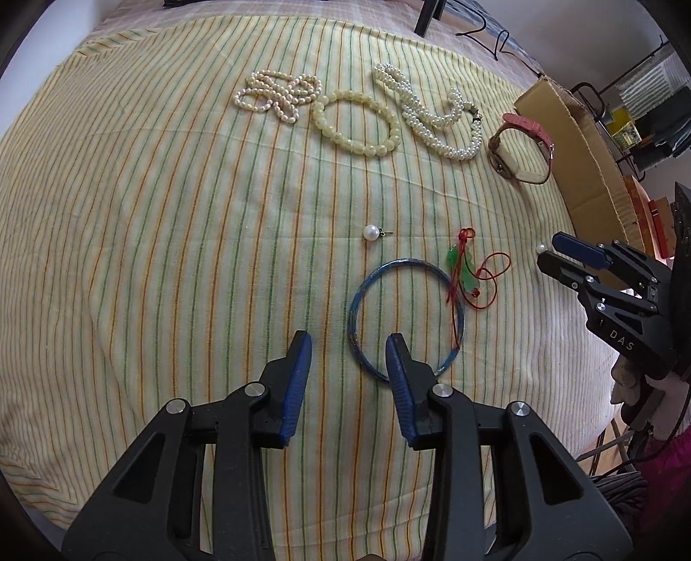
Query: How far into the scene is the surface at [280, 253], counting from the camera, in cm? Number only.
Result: 12
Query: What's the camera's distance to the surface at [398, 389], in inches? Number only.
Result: 3
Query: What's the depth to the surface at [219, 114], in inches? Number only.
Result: 5
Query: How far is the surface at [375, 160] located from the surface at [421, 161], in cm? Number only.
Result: 3
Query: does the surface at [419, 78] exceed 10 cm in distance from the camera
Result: Yes
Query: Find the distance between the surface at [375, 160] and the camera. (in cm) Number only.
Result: 15
